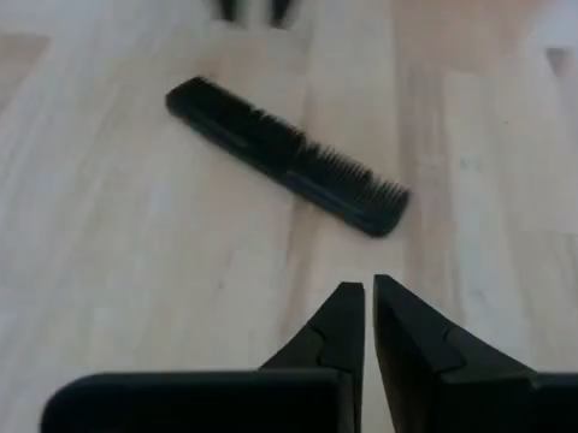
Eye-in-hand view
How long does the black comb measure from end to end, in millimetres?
around 123 millimetres
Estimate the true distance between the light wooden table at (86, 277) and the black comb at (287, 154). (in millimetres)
around 93 millimetres
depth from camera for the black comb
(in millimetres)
around 173 millimetres
